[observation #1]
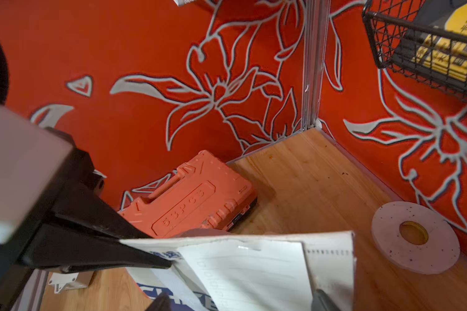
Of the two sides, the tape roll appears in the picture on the right.
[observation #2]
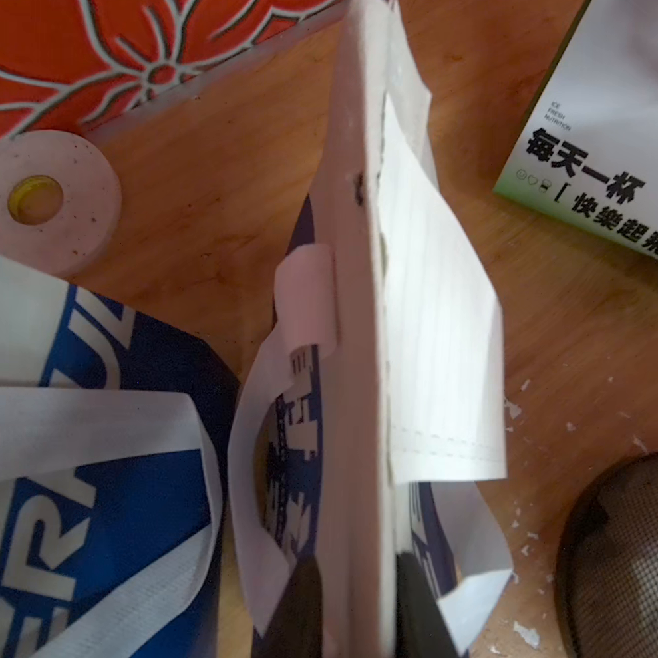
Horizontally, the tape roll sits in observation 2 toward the left.
